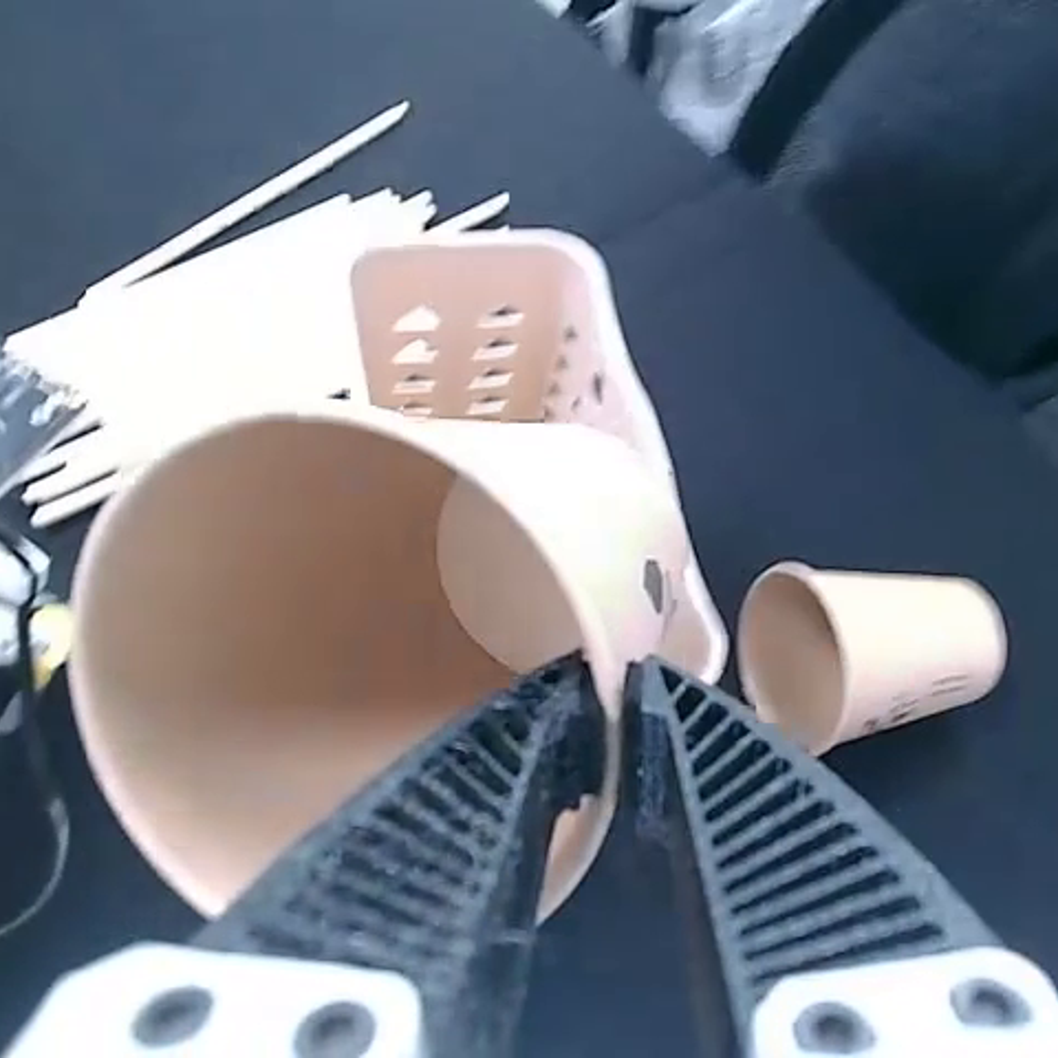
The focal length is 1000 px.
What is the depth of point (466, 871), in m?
0.093
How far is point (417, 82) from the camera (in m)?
0.513
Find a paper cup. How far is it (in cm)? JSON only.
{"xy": [849, 655], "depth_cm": 34.9}
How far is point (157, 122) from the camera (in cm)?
46.3
